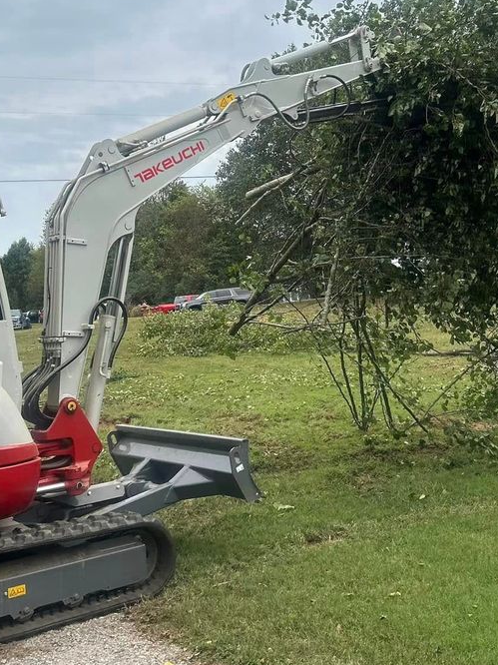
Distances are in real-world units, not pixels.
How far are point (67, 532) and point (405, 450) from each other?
17.0ft

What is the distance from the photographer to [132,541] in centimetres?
609

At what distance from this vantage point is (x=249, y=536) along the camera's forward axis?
7213 mm

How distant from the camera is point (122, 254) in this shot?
22.4ft

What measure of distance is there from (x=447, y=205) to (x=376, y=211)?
835 mm

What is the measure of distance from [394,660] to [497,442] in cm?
547

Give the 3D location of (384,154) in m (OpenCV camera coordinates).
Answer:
(1.30, -1.71, 8.59)

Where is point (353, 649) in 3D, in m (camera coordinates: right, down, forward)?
(0.56, 1.68, 4.94)

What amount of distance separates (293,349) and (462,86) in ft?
41.5

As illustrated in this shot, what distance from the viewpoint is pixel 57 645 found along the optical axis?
550 centimetres

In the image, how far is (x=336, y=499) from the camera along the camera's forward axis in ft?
26.9

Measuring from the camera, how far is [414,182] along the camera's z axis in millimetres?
8423

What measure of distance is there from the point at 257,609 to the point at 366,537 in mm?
1587

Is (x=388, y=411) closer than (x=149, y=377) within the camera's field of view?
Yes

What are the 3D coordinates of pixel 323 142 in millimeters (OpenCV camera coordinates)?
(747, -1899, 8935)

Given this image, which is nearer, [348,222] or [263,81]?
[263,81]

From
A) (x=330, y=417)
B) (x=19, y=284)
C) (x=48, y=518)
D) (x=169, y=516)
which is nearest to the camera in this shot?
(x=48, y=518)

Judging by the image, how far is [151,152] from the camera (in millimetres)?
6681

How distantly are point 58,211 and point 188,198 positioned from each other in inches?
1799

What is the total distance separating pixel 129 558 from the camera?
6.05 metres

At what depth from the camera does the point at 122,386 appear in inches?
682

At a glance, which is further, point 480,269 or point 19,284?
point 19,284

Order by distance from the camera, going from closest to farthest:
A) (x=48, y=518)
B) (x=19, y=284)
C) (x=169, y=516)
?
(x=48, y=518), (x=169, y=516), (x=19, y=284)
